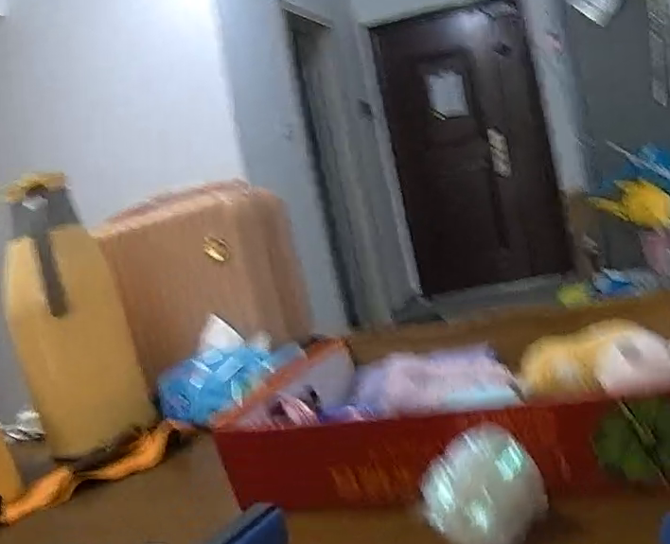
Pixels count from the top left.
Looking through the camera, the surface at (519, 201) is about 476.7 centimeters away.
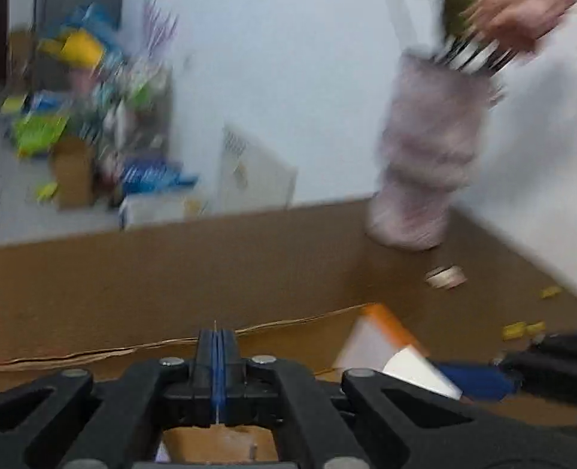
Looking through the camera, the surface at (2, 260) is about 37.8 centimeters away.
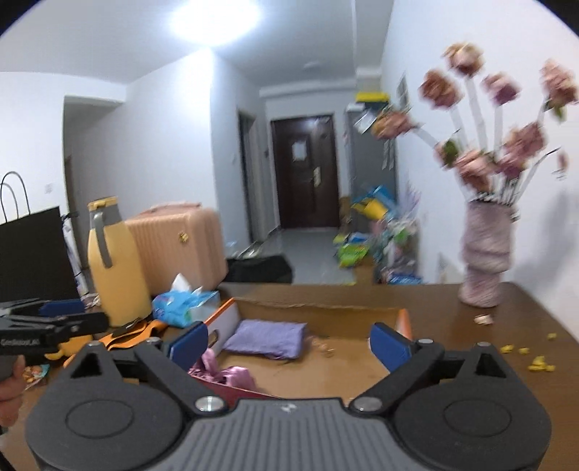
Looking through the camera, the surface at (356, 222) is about 304.8 centimeters away.
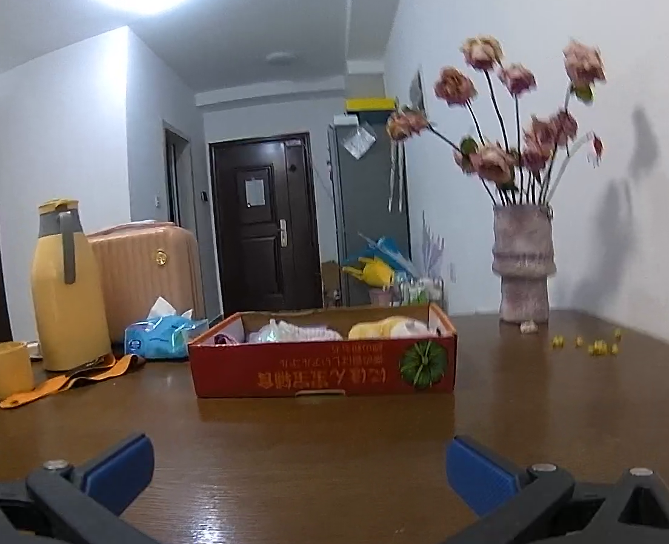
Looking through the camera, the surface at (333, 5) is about 298.9 centimeters away.
